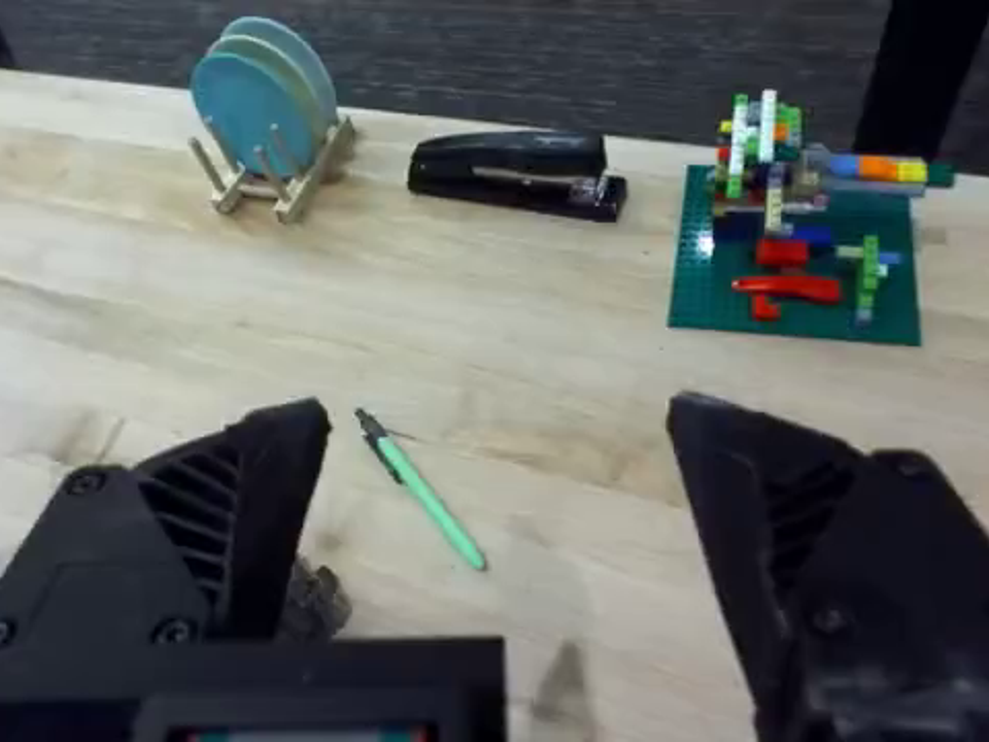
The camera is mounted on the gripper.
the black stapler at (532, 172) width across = 6.1 cm
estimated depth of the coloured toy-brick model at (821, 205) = 49.5 cm
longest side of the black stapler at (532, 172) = 17.3 cm
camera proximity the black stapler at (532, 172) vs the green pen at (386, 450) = The green pen
